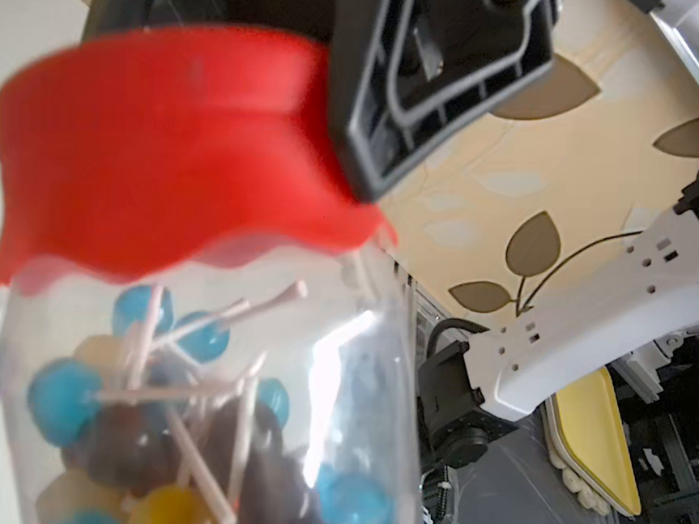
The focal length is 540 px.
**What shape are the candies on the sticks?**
Round, like balls

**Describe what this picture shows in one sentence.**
A clear jar of colourful lollipops with a red lid is close to the camera beside a black gripper part, with a white robot arm and a yellow tray in the background.

**For the log: distance between the red lid at x=168, y=155 and pixel x=218, y=95? Roughly is fine.**
Around 11mm, point to point.

**For pixel x=218, y=95 and pixel x=406, y=101, whose distance to the camera is larger?**
Pixel x=406, y=101, I'd say.

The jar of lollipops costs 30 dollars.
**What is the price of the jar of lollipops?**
30 dollars

**Given the red lid at x=168, y=155 and pixel x=539, y=114, return the one farther from the camera.**
The farther one is pixel x=539, y=114.

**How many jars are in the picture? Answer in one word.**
One

